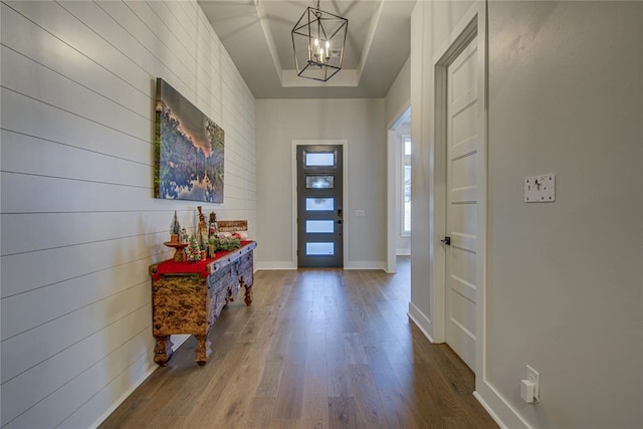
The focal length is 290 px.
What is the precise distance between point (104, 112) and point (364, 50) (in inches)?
136

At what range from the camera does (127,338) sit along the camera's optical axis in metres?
1.75

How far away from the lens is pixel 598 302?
3.25 feet

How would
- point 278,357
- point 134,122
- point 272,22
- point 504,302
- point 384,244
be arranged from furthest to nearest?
1. point 384,244
2. point 272,22
3. point 278,357
4. point 134,122
5. point 504,302

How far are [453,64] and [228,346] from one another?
287cm

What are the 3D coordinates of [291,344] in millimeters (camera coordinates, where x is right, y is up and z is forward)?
(-243, -1064, 2389)

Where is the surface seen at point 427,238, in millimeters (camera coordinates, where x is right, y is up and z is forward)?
(932, -212, 2559)

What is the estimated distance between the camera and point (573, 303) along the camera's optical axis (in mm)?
1087

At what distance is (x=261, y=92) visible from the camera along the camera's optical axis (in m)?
4.99

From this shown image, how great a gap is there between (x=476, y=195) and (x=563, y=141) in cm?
66

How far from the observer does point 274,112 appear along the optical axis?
5293 mm

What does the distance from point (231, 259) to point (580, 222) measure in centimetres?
227

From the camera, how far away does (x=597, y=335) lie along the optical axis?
99 cm

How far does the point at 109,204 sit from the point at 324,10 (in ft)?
10.4

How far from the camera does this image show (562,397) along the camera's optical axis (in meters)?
1.14

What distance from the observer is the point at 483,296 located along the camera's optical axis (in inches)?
64.2

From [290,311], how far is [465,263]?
6.08 feet

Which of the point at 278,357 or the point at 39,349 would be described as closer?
the point at 39,349

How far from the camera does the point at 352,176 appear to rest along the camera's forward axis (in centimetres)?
530

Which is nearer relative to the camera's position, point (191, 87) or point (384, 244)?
point (191, 87)

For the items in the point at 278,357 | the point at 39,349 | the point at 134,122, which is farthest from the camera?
the point at 278,357

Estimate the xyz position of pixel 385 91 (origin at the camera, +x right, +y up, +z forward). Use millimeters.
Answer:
(1087, 2089, 4961)

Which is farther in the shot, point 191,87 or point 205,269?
point 191,87
